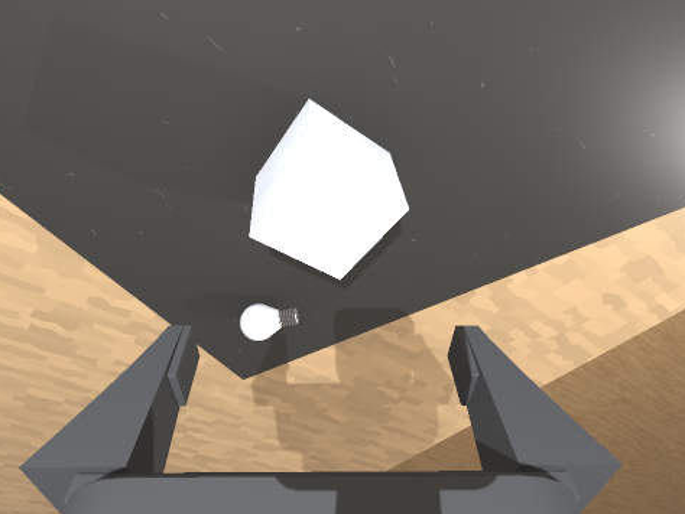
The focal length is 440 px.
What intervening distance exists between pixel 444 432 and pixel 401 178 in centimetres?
37.8

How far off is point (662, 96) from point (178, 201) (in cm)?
30.4

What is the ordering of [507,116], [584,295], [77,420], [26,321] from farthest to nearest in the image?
[584,295]
[26,321]
[507,116]
[77,420]

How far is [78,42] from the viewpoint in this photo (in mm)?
217

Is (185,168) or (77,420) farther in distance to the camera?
(185,168)

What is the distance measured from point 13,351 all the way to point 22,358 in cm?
1.1

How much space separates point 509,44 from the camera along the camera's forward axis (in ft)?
0.779

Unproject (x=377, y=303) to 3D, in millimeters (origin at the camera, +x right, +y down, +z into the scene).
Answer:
(30, 40, 366)

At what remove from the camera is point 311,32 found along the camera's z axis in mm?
224

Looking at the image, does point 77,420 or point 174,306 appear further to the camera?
point 174,306

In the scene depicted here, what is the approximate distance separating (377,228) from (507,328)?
0.766ft

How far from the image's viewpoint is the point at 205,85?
0.236 m

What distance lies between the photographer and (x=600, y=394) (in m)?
1.764

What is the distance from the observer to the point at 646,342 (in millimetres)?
1543

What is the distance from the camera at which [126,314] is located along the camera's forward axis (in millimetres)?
351

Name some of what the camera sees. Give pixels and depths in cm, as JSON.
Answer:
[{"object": "block", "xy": [325, 194], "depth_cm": 21.8}, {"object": "bulb", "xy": [266, 321], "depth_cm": 33.4}]

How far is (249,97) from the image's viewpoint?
0.797ft

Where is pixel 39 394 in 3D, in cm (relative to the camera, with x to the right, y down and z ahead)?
(-29.6, 13.5, 41.5)
